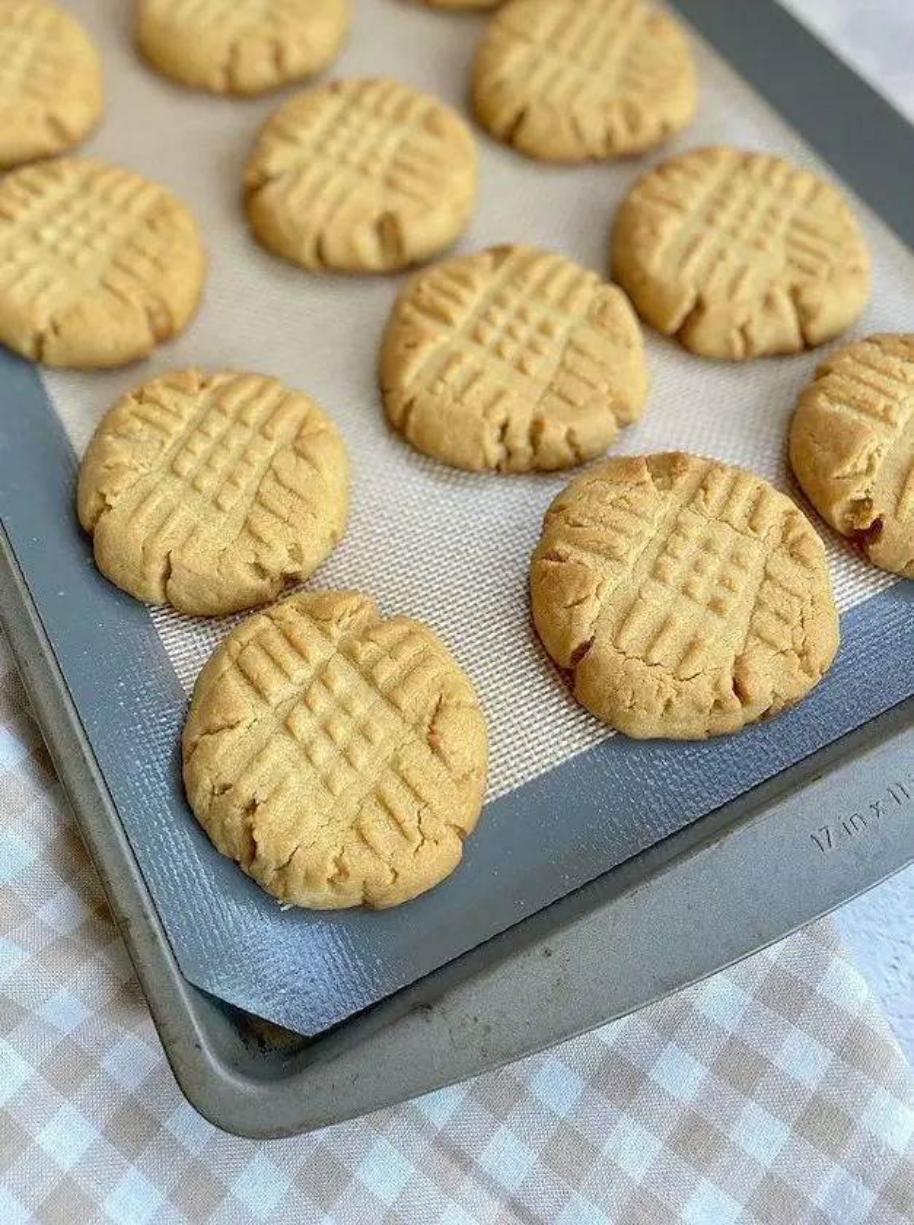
Q: The golden brown cookie at (336, 754) — depth, in centimeters? Answer in JSON.
A: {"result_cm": 33.9}
Q: How far is the spot at pixel (723, 592) from me, looking through this camera, in centimeters? Answer in JSON.
A: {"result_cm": 35.6}
Q: From the golden brown cookie at (336, 754), how far is the spot at pixel (723, 592), in centimeters? Answer in JSON.
A: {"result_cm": 9.0}
Q: For this image, determine the depth of the spot at pixel (605, 689). [centimeters] Answer in JSON.
A: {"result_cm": 34.9}
Q: What depth does the camera see the spot at pixel (735, 926) at, in centimeters? Answer in JSON.
A: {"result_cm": 32.6}
Q: The spot at pixel (605, 689) to the spot at pixel (572, 683), how far, in centimeters? Answer in JSON.
A: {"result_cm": 1.2}
Q: Find the distance between the spot at pixel (572, 683) and the camera. [centimeters] Answer in JSON.
A: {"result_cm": 36.0}
